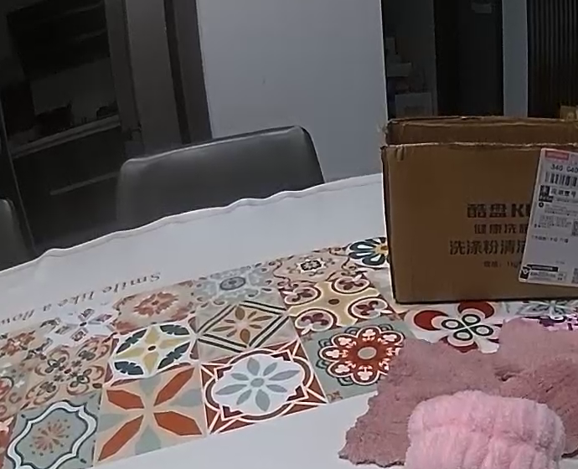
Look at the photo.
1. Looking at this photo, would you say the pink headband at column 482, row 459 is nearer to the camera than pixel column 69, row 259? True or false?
true
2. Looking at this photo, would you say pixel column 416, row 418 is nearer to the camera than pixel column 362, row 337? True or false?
true
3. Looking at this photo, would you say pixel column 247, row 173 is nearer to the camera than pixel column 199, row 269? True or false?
false
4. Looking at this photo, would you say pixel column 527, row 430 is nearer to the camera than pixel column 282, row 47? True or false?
true
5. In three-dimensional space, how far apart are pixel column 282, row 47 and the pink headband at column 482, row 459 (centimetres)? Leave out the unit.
155.4
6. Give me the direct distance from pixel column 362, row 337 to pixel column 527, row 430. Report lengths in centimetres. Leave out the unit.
21.2
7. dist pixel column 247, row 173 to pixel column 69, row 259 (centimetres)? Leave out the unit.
33.6
